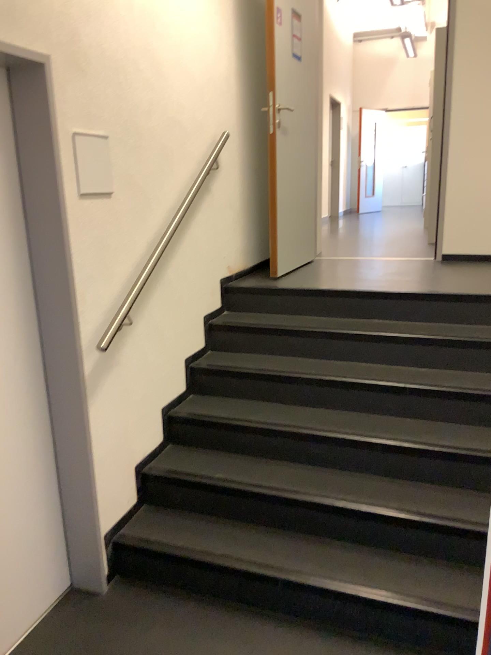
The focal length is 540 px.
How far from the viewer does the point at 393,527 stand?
2146 millimetres

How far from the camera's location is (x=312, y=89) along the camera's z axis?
3557mm

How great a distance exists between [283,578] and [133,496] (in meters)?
0.79

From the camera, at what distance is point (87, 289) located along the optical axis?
2076 mm

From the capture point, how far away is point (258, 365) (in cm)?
286

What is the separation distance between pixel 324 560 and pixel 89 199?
1.65 meters

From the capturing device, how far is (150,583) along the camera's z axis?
88.0 inches

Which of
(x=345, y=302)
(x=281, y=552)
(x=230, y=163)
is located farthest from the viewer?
(x=230, y=163)

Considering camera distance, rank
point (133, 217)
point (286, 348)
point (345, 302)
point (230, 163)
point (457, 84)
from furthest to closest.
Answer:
point (457, 84) → point (230, 163) → point (345, 302) → point (286, 348) → point (133, 217)

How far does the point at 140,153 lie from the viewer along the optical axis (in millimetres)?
2369

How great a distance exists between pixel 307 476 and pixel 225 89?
2276 millimetres

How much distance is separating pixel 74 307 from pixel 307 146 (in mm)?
2158

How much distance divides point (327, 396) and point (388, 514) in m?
0.70

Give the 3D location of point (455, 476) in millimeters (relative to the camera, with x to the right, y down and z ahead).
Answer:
(873, 644, 2256)

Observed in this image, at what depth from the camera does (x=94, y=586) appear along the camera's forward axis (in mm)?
2197

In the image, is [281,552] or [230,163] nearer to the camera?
[281,552]

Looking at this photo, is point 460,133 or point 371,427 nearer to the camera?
point 371,427

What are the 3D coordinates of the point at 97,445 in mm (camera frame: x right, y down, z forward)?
(-595, 504, 2201)

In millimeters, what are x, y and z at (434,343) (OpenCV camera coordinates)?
(972, 115, 2783)

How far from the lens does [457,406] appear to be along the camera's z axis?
247cm

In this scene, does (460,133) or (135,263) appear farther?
(460,133)

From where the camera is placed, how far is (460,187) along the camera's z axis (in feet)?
12.6

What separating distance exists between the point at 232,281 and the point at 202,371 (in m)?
0.79
